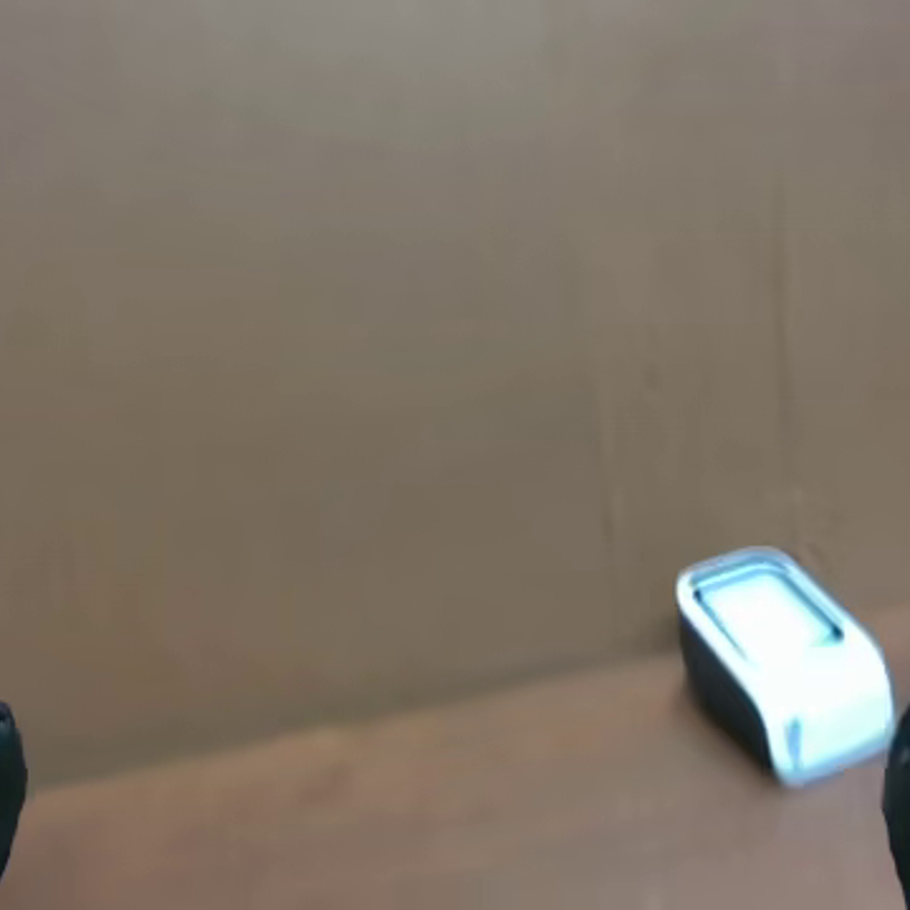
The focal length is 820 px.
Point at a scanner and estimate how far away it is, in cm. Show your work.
Location: (787, 663)
Endpoints: (720, 727), (837, 605)
Size in the image = √((837 − 720)² + (727 − 605)²) = 169 px
Real size ≈ 11.1 cm
Distance = focal length × real size ÷ size in the image = 820 × 11.1 ÷ 169 = 53.9 cm
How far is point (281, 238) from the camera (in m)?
0.558
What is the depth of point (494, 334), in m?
0.586
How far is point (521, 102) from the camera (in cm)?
54.0
